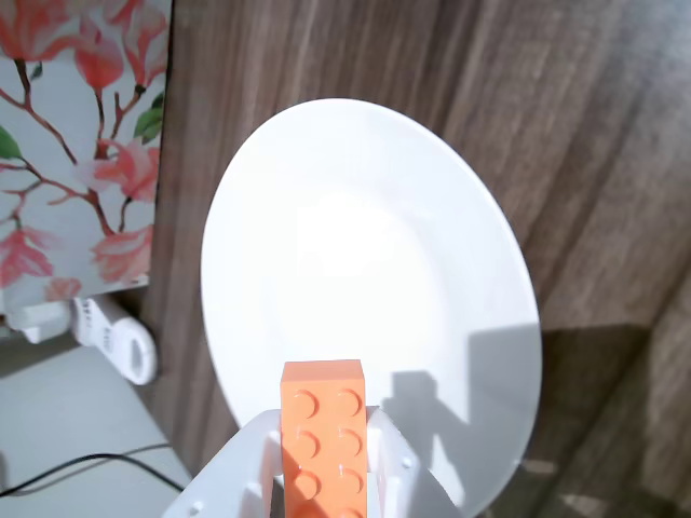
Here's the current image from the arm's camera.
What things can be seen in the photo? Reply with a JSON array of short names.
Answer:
["orange toy brick", "white plate", "gripper fingers", "floral-patterned panel", "dark cable", "white plastic object", "wood-grain surface"]
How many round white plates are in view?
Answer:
One plate
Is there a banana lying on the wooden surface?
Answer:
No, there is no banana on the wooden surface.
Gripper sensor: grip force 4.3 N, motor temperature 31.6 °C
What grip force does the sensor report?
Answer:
4.3 N
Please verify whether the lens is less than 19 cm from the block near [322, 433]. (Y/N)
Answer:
Y
